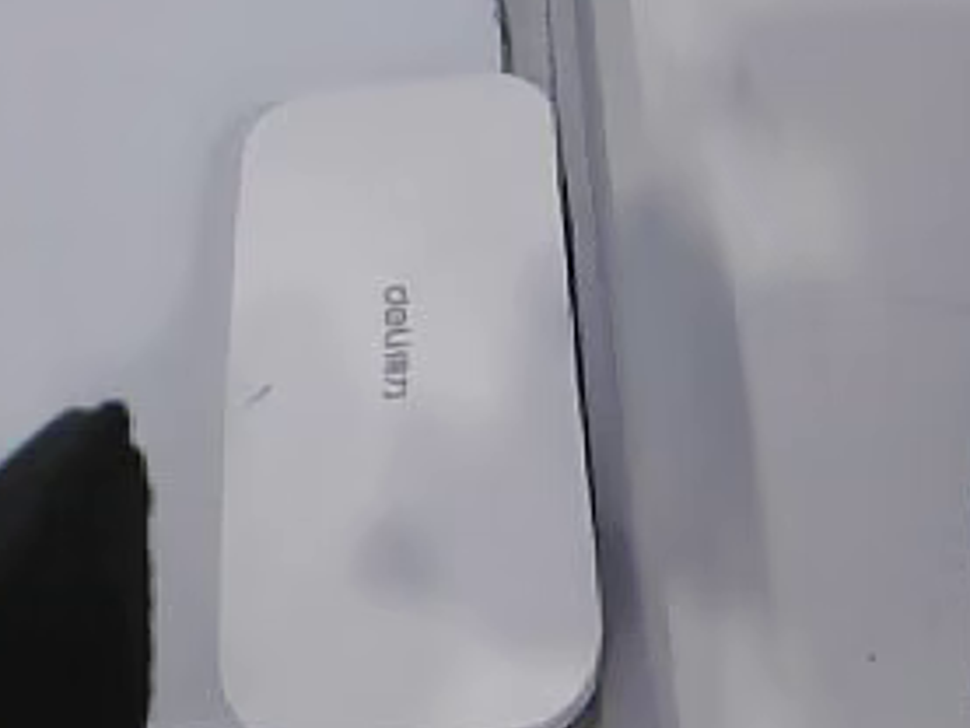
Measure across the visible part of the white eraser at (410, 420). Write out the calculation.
Physical span ≈ 6.1 cm
Edges: (225, 429), (582, 413)
Apparent span = √((582 − 225)² + (429 − 413)²) = 357 px
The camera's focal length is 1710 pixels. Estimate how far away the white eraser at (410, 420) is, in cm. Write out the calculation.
Depth = focal length × physical span / apparent span = 1710 × 6.1 / 357 = 29.2 cm
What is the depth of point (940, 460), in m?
0.327
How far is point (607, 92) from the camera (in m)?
0.379
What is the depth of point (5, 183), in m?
0.369
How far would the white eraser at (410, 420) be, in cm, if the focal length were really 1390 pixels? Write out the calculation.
Depth = focal length × physical span / apparent span = 1390 × 6.1 / 357 = 23.8 cm
